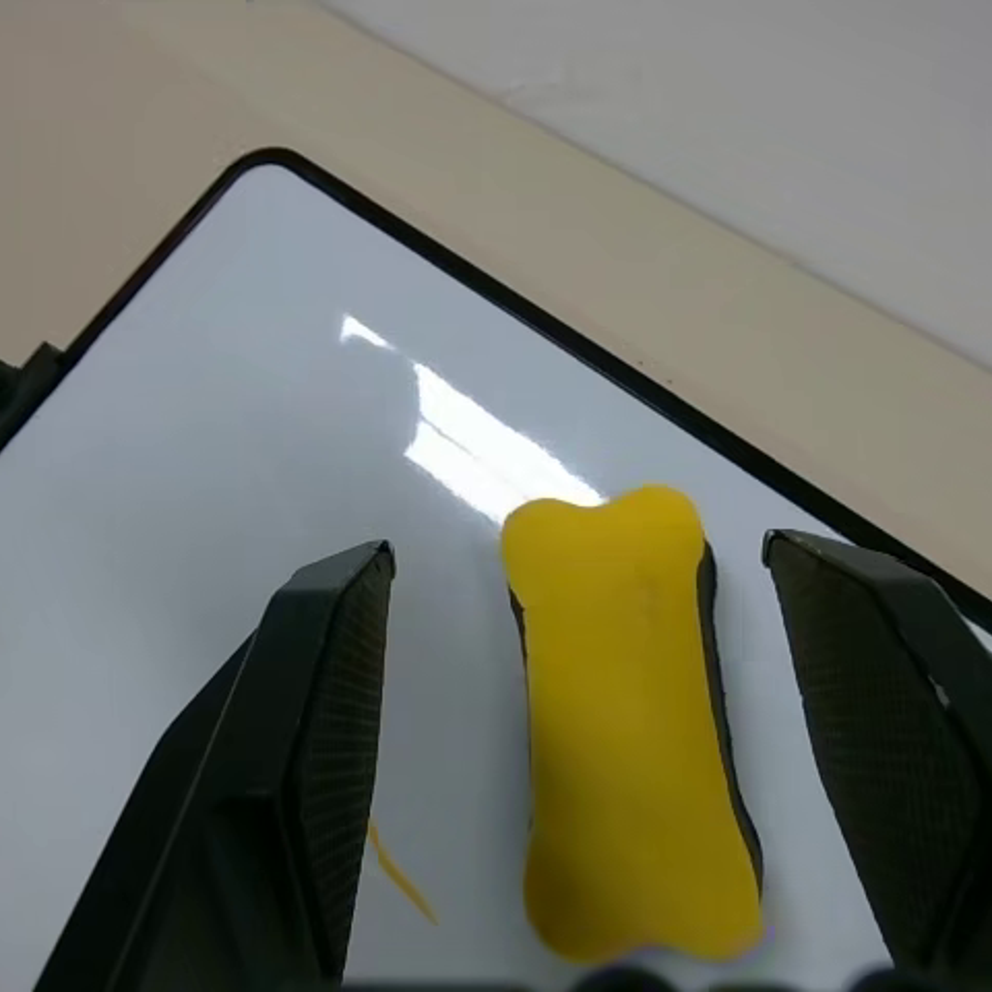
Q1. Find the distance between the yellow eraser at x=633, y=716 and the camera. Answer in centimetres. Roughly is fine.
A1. 13 cm

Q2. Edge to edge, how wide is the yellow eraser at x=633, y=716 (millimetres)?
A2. 32 mm

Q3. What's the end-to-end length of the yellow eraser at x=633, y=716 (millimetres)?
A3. 72 mm

